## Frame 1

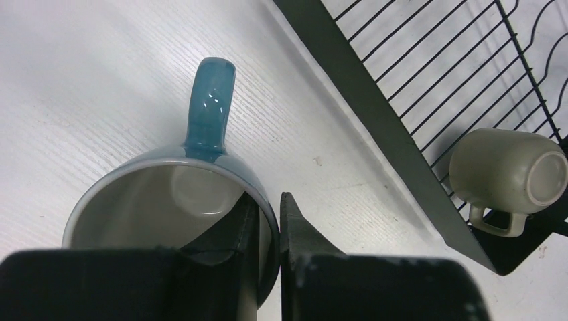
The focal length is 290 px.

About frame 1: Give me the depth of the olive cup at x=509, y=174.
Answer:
About 20.0 centimetres.
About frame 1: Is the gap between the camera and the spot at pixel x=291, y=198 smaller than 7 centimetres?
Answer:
No.
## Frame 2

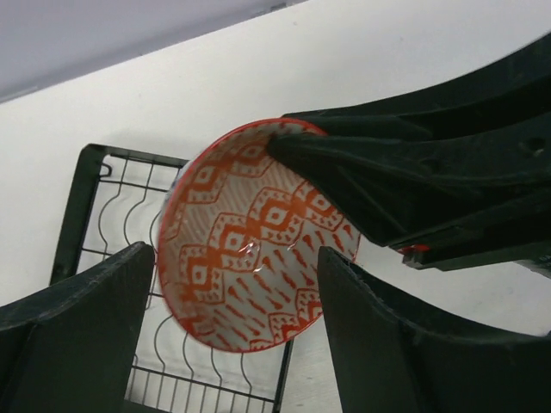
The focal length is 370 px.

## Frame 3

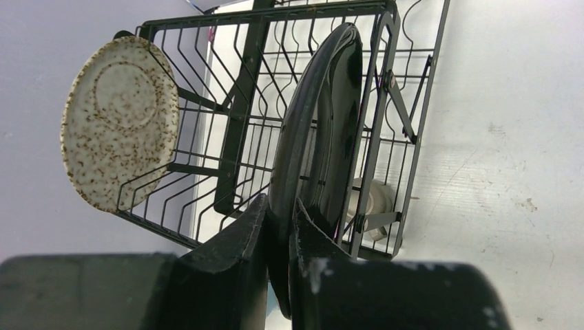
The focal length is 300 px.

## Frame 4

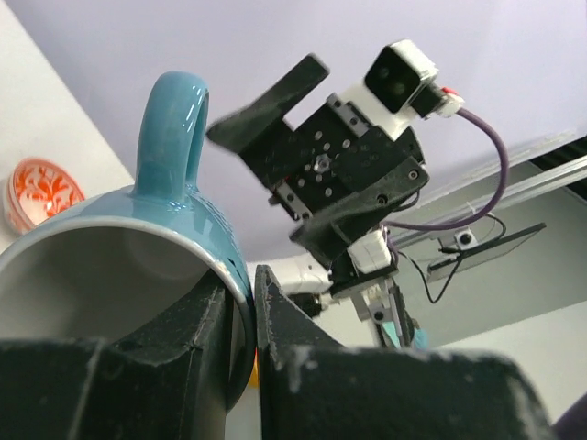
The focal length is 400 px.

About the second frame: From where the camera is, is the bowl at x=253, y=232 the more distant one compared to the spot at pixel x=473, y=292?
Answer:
No.
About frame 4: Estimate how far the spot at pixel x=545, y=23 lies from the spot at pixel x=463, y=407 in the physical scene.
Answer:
About 96.5 centimetres.
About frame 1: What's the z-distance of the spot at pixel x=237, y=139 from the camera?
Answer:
About 21.6 centimetres.
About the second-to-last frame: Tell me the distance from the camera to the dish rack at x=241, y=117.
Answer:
About 49.4 centimetres.
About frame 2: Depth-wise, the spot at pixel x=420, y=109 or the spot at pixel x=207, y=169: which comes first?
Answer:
The spot at pixel x=420, y=109.
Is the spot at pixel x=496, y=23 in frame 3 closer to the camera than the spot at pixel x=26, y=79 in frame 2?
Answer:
Yes.
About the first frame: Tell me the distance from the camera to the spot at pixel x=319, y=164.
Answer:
About 23.8 centimetres.
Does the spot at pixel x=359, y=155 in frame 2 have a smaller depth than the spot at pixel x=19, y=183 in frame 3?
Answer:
Yes.
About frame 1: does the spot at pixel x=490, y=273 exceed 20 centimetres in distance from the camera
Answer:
Yes.
